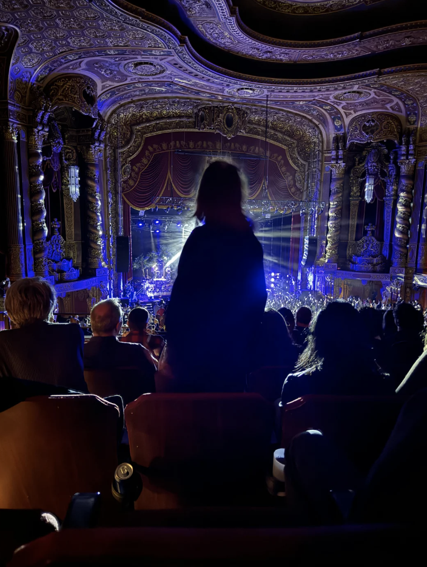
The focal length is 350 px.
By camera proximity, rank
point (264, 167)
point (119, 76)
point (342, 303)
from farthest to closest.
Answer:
1. point (264, 167)
2. point (119, 76)
3. point (342, 303)

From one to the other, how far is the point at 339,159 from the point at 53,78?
7633 mm

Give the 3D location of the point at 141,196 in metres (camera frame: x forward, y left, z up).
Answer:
(10.63, 2.15, 2.59)

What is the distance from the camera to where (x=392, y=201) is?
10.5 m

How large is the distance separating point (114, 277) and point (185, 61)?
609cm

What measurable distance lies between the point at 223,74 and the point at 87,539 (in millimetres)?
7979

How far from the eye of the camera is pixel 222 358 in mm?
1576

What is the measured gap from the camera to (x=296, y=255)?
12.6 meters

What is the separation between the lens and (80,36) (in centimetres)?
566

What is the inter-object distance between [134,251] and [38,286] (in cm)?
1147

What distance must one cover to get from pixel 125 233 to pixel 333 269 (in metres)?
6.32

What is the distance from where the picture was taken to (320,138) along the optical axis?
35.6 ft

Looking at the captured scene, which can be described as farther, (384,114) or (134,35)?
(384,114)

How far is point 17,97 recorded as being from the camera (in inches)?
247

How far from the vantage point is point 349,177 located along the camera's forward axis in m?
10.9

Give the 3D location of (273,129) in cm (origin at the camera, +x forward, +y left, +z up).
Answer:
(1101, -187, 479)

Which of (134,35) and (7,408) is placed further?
(134,35)

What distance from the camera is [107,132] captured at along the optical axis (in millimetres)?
9773

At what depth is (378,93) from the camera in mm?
8258

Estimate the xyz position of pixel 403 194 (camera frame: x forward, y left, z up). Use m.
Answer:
(9.88, -5.30, 2.48)

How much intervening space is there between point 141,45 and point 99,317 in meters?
5.62

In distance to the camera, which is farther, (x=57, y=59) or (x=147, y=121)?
(x=147, y=121)

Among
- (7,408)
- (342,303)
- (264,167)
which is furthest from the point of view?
(264,167)
